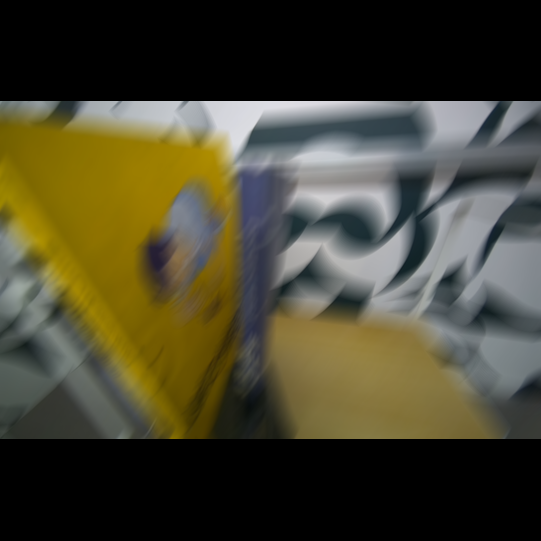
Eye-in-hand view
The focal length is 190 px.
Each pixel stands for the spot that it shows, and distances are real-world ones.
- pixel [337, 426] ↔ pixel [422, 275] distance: 33 cm
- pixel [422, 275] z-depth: 36 cm
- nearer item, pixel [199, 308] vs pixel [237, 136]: pixel [199, 308]
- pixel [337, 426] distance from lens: 17 cm
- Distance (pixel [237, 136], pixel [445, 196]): 35 cm
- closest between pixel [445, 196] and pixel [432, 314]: pixel [445, 196]
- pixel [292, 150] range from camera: 31 cm
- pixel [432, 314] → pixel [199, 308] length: 48 cm
